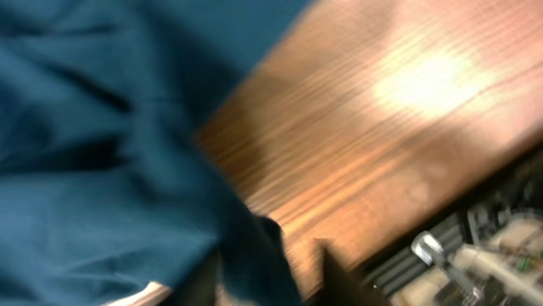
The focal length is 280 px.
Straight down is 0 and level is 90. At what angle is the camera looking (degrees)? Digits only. 25
